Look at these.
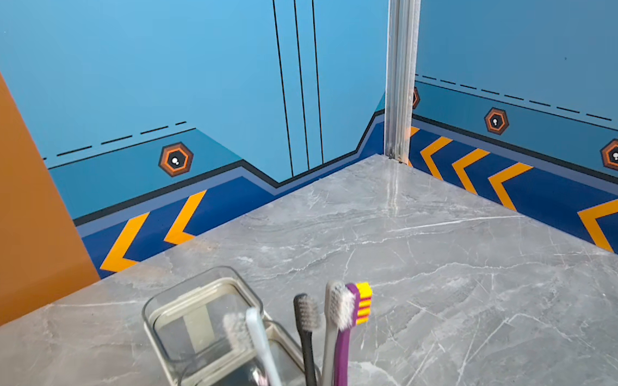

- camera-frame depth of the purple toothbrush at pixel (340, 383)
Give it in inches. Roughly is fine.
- About 8 inches.
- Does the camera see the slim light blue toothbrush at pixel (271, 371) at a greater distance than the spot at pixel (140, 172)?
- Nope.
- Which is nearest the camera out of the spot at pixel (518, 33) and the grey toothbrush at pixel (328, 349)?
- The grey toothbrush at pixel (328, 349).
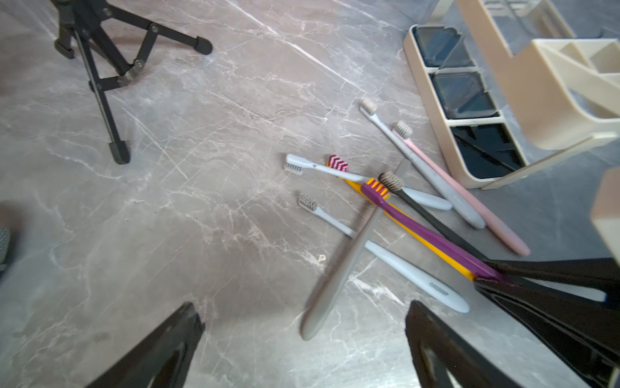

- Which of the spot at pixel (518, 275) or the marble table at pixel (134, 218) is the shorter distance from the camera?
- The spot at pixel (518, 275).
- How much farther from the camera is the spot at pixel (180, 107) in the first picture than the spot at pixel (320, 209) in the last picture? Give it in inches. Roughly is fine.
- 12 inches.
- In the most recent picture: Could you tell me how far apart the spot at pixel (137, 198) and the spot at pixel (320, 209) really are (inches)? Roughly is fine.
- About 7 inches.
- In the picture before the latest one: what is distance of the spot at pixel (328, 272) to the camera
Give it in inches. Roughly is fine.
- About 19 inches.
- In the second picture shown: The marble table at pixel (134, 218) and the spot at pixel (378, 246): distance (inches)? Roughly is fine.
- About 9 inches.
